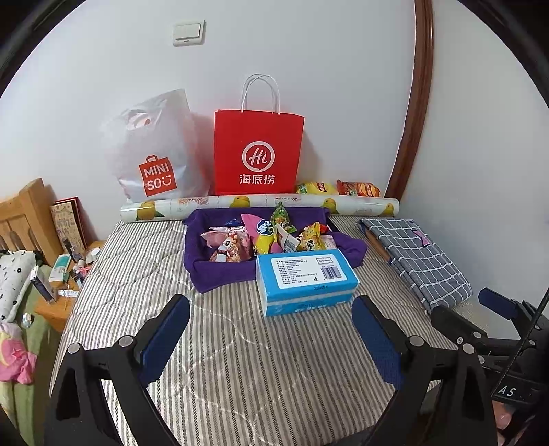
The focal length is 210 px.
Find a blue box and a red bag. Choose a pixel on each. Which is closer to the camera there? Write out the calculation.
Blue box: at (294, 282), depth ≈ 30.5 cm
Red bag: at (256, 146), depth ≈ 49.8 cm
Comparison: 30.5 < 49.8
Closer: blue box
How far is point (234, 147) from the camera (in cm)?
49.0
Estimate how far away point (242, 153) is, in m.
0.50
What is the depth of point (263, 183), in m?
0.57
